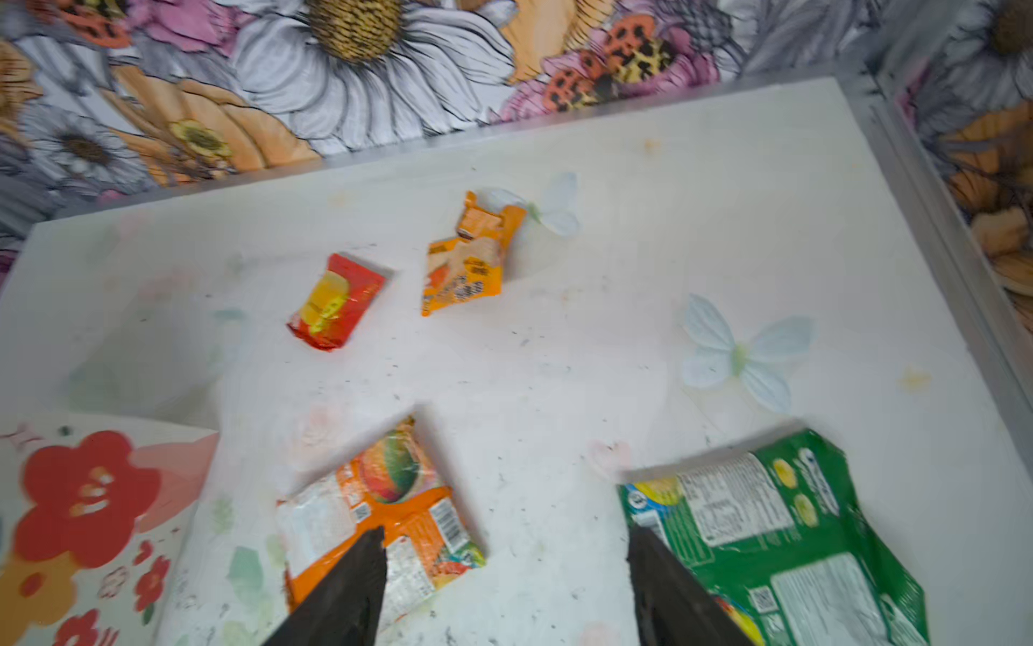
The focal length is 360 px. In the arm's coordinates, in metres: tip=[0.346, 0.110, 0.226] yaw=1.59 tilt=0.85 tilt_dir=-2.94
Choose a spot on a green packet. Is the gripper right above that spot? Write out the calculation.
Green packet: pixel (755, 514)
Going straight down, the gripper lands at: (555, 508)
Error right in the picture ≈ 0.139 m
Error up in the picture ≈ -0.003 m
Picture right, in the arm's axes = (cos(yaw), sin(yaw)) = (cos(1.59), sin(1.59)) = (-0.019, 1.000)
Picture up, in the arm's axes = (-sin(yaw), cos(yaw)) = (-1.000, -0.019)
Move = error right × picture right + error up × picture up = 0.139 × (-0.019, 1.000) + (-0.003) × (-1.000, -0.019) = (0.000, 0.139) m
Goal = tip + move = (0.346, 0.110) + (0.000, 0.139) = (0.346, 0.249) m
Length of the move = √(0.000² + 0.139²) = 0.139 m
Lined up (within 0.02 m)? 0.139 ≥ 0.02, so no
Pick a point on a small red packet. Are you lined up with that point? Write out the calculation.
Small red packet: pixel (324, 321)
Going straight down, the gripper lands at: (555, 508)
Error right in the picture ≈ -0.222 m
Error up in the picture ≈ 0.162 m
Picture right, in the arm's axes = (cos(yaw), sin(yaw)) = (cos(1.59), sin(1.59)) = (-0.019, 1.000)
Picture up, in the arm's axes = (-sin(yaw), cos(yaw)) = (-1.000, -0.019)
Move = error right × picture right + error up × picture up = -0.222 × (-0.019, 1.000) + 0.162 × (-1.000, -0.019) = (-0.158, -0.225) m
Goal = tip + move = (0.346, 0.110) + (-0.158, -0.225) = (0.188, -0.115) m
Length of the move = √((-0.158)² + (-0.225)²) = 0.275 m
Lined up (within 0.02 m)? 0.275 ≥ 0.02, so no
